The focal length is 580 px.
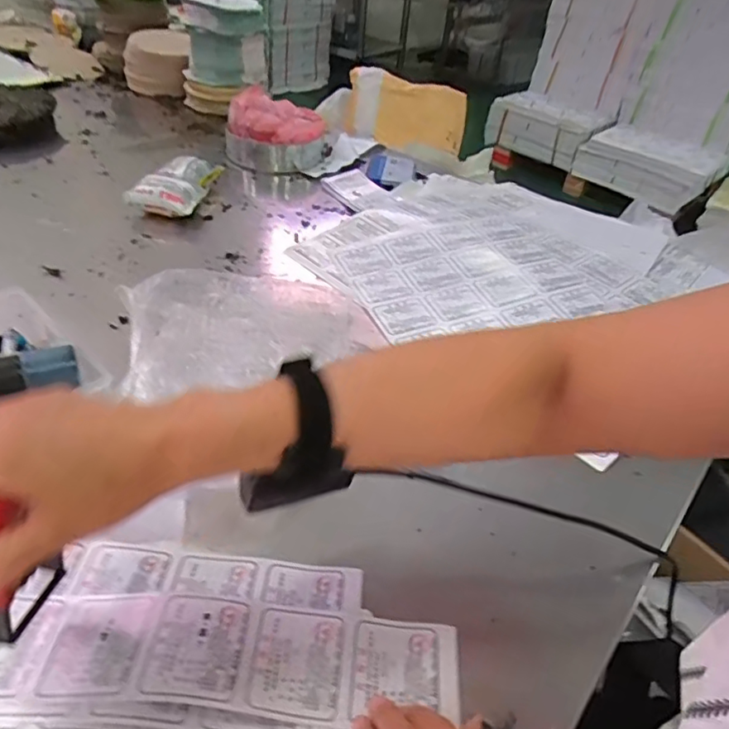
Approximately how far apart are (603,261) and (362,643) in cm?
59.7

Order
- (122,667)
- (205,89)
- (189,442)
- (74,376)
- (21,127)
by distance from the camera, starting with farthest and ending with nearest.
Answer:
(205,89) → (21,127) → (74,376) → (122,667) → (189,442)

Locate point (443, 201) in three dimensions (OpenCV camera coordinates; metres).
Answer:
(0.119, -0.248, 0.882)

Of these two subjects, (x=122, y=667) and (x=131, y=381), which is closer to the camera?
(x=122, y=667)

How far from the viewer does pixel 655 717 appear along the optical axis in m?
0.384

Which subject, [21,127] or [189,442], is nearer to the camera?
[189,442]

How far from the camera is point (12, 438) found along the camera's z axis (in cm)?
27.2

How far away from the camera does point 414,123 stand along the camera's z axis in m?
1.442

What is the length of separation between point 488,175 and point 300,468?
130.9 centimetres

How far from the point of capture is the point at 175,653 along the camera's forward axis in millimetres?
343

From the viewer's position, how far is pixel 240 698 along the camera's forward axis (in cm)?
33.3

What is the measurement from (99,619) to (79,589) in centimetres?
3.2

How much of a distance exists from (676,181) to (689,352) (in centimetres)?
261.6

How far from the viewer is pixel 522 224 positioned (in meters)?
0.832

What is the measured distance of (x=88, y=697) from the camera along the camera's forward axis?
1.077 ft

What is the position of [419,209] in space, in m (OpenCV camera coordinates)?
(0.082, -0.228, 0.856)

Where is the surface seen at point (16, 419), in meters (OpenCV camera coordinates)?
(-0.163, 0.026, 0.273)

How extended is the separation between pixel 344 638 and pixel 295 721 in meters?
0.056

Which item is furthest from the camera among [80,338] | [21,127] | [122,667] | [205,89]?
[205,89]

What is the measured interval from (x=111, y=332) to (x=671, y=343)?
52.8cm

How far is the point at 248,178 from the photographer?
974 millimetres

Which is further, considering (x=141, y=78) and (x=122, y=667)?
(x=141, y=78)

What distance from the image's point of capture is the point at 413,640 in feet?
1.238
